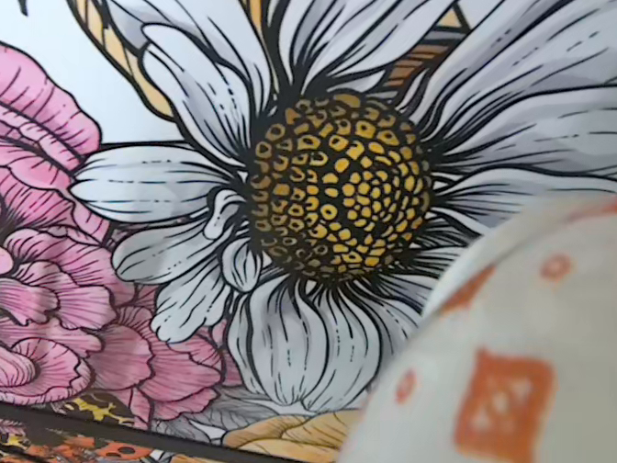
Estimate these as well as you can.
1. Between the spot at pixel column 31, row 374 and the spot at pixel column 457, row 9, which is nearer the lens?
Comparing the spot at pixel column 457, row 9 and the spot at pixel column 31, row 374, the smaller distance from the camera belongs to the spot at pixel column 457, row 9.
2. Which of these is closer to the viewer: the spot at pixel column 243, row 159 or the spot at pixel column 599, row 4?
Comparing how far the spot at pixel column 243, row 159 and the spot at pixel column 599, row 4 are from the camera, the nearer is the spot at pixel column 599, row 4.
3. Estimate the distance from the camera to the spot at pixel column 485, row 4.
The spot at pixel column 485, row 4 is at a depth of 0.186m.
